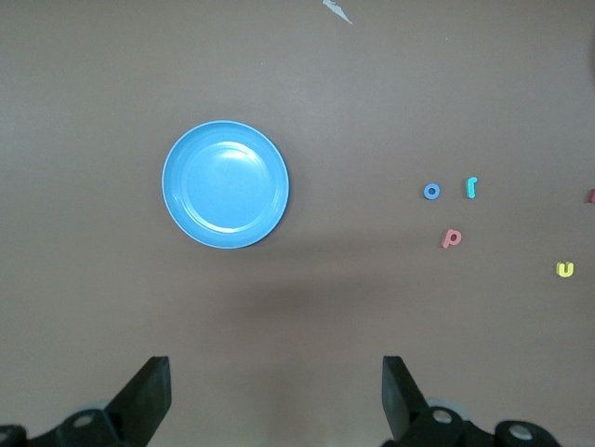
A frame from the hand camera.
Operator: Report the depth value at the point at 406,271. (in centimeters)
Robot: 60.2
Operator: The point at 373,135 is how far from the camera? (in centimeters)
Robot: 56.5
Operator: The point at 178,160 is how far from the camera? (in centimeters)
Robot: 56.1
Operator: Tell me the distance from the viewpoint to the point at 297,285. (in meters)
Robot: 0.608
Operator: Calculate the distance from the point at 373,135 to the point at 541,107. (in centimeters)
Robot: 26.4
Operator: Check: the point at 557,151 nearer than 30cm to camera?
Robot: no
